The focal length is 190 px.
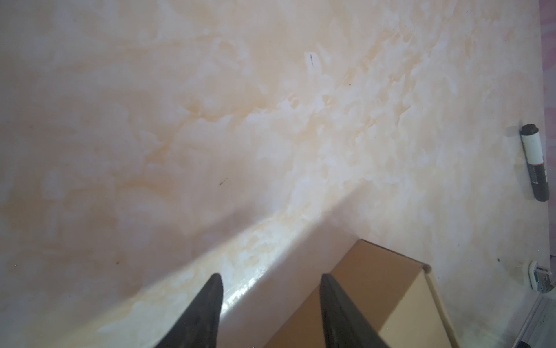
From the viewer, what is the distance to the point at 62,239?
3.43 inches

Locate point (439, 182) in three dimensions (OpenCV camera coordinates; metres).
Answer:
(0.184, 0.009, 0.211)

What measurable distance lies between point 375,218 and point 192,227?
0.15m

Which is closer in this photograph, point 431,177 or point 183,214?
point 183,214

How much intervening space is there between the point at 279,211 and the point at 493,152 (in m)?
0.33

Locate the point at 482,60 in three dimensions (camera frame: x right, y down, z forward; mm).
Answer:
(258, -129, 236)

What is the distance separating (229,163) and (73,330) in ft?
0.34

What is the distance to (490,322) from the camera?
0.937ft

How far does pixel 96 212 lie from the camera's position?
0.301ft

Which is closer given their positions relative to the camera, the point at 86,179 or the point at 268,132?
the point at 86,179

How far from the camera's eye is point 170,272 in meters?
0.11

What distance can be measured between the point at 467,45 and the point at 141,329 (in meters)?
0.38

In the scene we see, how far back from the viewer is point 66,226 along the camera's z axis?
87 mm

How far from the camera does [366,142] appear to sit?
0.16m

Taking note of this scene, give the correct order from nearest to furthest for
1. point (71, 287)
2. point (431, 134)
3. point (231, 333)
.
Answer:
point (71, 287) → point (231, 333) → point (431, 134)

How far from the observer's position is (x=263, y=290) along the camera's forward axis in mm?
130

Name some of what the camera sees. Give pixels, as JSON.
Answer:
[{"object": "black marker pen", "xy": [534, 166]}, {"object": "box", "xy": [378, 283]}]

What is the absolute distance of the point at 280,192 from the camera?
0.431 ft
